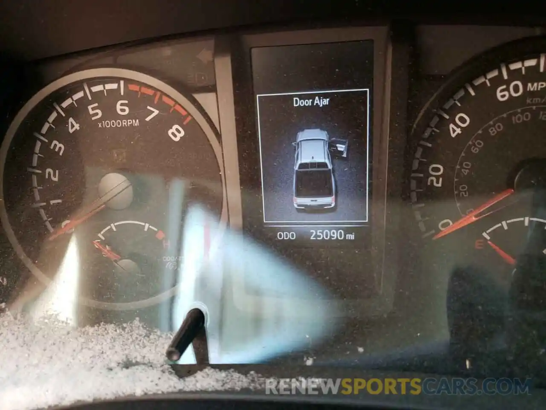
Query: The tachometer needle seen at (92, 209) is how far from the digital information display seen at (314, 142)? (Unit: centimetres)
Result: My estimate is 10.8 centimetres.
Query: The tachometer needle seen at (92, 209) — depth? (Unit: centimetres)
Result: 41.0 centimetres, roughly.
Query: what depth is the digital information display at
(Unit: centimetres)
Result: Looks like 38.6 centimetres.
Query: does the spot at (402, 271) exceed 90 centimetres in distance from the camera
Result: Nope.
